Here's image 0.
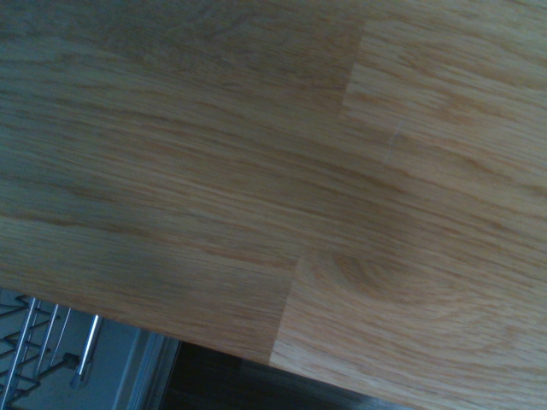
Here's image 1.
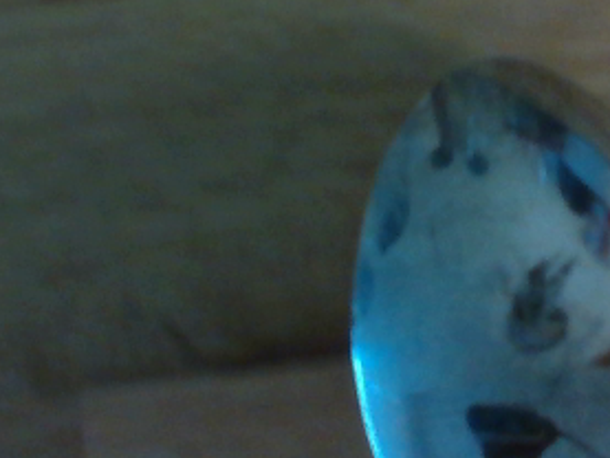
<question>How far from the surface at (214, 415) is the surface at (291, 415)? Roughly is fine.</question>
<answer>around 1 centimetre</answer>
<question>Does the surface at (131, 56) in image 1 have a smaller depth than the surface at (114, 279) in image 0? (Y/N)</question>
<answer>Y</answer>
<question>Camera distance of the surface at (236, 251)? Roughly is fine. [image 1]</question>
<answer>around 16 centimetres</answer>
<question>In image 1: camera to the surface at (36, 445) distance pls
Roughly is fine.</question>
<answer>around 16 centimetres</answer>
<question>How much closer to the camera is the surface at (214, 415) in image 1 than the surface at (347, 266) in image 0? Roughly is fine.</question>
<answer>5 centimetres</answer>
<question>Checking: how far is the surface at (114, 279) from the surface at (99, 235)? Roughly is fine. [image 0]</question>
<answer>around 2 centimetres</answer>
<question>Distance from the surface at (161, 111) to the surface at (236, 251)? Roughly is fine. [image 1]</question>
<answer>around 2 centimetres</answer>
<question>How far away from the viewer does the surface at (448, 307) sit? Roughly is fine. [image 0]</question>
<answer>around 21 centimetres</answer>
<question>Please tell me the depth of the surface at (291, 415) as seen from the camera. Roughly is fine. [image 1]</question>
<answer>around 16 centimetres</answer>
